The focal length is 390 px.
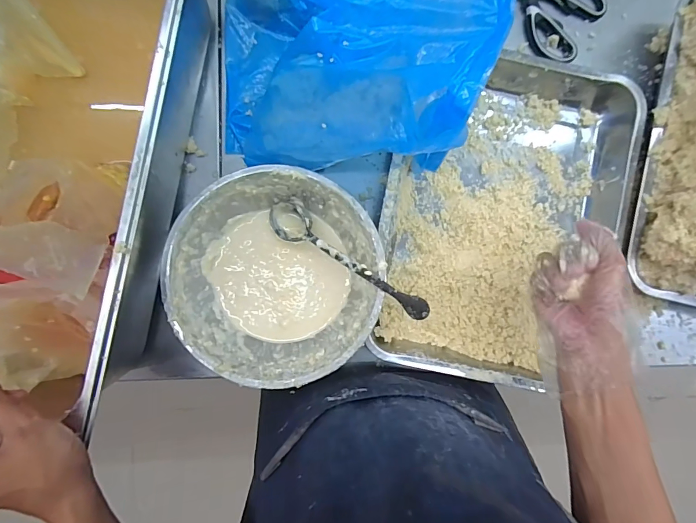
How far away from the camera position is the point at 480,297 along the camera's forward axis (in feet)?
1.573

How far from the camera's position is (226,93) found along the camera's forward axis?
1.567 ft

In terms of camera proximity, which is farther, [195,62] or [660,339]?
[660,339]

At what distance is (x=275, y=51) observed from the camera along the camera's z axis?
0.474 metres

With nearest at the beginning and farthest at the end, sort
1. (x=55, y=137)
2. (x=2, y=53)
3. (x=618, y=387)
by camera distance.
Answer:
(x=618, y=387) → (x=2, y=53) → (x=55, y=137)

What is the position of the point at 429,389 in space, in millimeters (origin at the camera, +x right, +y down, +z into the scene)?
(82, 129, 388)

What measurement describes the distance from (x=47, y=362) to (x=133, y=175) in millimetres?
206

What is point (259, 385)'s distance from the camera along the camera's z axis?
0.404m

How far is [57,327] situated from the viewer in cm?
39.0

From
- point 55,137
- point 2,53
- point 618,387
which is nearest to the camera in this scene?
point 618,387

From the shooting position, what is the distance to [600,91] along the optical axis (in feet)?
1.613

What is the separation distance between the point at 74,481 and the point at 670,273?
0.619 m

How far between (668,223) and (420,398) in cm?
33.9

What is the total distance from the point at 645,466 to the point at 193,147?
0.558 m

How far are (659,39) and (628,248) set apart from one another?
293mm

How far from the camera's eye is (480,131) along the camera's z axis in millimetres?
499

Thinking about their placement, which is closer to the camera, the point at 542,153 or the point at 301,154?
the point at 301,154

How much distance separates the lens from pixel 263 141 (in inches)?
17.41

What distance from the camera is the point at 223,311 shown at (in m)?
0.466

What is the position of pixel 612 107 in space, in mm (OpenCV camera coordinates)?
(332, -193, 485)

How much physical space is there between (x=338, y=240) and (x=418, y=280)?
4.36 inches

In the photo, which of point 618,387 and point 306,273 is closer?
point 618,387

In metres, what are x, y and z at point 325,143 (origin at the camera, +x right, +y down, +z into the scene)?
(-0.026, -0.140, 0.460)
